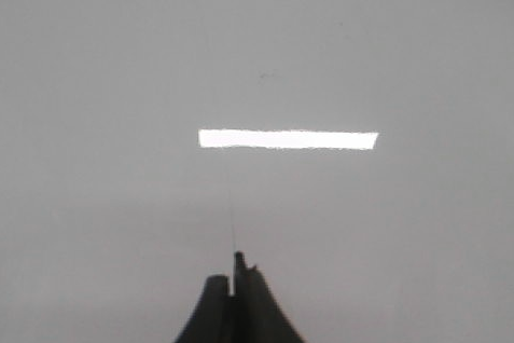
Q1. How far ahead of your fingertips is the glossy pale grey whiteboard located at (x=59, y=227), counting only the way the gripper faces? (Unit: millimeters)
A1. roughly 192 millimeters

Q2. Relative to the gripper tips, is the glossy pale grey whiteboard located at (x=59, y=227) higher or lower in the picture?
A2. higher

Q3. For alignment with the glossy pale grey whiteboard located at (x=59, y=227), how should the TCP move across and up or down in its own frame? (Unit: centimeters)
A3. left: 10.6 centimeters, down: 7.6 centimeters

